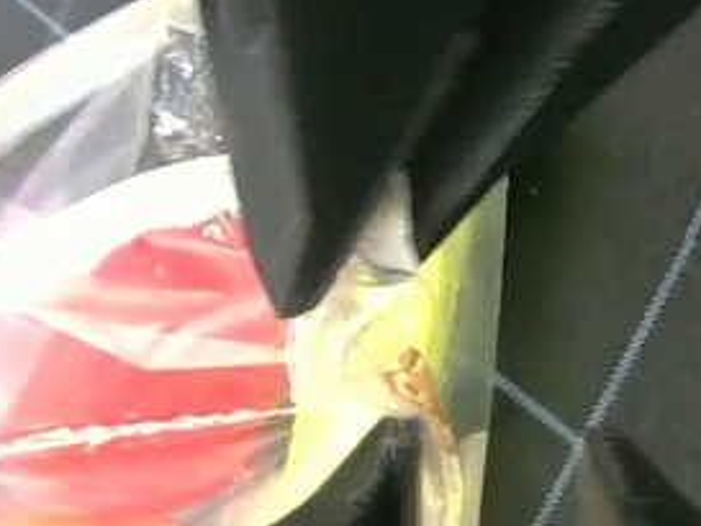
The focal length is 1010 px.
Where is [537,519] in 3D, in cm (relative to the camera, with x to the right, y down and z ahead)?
(4.4, 6.1, 23.1)

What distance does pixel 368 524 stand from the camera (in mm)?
105

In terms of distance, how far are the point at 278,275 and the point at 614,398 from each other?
11.6cm

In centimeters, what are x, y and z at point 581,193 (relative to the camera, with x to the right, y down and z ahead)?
(5.5, -1.7, 23.8)

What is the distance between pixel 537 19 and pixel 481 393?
149 millimetres

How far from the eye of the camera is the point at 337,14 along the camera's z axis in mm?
80

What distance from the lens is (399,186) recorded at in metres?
0.12

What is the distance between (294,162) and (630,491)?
51 millimetres

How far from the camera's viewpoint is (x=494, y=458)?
0.24 metres

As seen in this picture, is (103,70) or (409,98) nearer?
(409,98)

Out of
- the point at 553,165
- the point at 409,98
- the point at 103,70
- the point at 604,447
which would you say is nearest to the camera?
the point at 409,98

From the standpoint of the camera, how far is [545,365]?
0.24 m

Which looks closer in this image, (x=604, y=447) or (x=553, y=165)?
(x=604, y=447)

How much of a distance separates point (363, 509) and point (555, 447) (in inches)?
5.16

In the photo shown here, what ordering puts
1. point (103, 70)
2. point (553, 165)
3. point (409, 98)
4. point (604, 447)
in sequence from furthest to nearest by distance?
point (553, 165) → point (103, 70) → point (604, 447) → point (409, 98)

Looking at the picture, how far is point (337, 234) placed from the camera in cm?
11.7

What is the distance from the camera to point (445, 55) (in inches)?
3.60

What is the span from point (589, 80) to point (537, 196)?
14.1 cm

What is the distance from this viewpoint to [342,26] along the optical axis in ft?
0.27

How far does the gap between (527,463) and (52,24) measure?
1.035 ft

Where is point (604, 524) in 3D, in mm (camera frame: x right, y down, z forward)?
(27, 28, 103)

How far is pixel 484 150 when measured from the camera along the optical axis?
11.6 cm

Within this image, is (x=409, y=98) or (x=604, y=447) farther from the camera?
(x=604, y=447)
